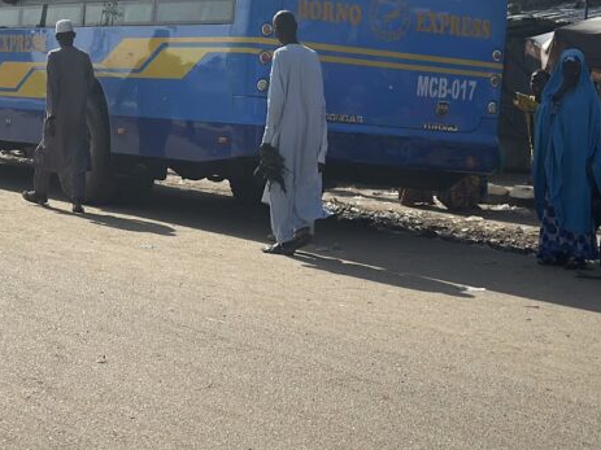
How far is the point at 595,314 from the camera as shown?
973 centimetres

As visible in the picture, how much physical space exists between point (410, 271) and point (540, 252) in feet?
4.78

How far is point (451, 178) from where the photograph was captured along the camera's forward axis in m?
14.3

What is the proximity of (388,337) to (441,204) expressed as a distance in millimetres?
9727

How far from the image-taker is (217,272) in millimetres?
10589

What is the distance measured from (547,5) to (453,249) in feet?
49.0

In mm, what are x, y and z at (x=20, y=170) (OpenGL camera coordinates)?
(-3773, 732, -20411)

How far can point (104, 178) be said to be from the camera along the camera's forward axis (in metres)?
15.0

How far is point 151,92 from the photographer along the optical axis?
46.3ft

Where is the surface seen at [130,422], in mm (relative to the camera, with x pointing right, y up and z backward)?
(-649, -754, -5842)

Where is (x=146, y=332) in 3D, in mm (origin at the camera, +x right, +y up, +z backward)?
(-789, -552, -7816)

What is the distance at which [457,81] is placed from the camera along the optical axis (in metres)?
13.6

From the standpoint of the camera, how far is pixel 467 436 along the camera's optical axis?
5.88 metres

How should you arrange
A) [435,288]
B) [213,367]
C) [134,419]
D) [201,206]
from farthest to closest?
[201,206] → [435,288] → [213,367] → [134,419]

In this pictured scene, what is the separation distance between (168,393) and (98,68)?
8945 mm

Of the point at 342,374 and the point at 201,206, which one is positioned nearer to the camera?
the point at 342,374

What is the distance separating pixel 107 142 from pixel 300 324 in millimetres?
6832

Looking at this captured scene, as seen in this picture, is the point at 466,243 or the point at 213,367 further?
the point at 466,243

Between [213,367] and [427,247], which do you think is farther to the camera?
[427,247]

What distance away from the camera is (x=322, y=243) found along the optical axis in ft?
43.3

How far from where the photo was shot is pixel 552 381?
7.16 metres

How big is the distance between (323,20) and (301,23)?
21 centimetres

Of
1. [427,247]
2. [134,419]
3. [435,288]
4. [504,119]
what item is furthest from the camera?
[504,119]
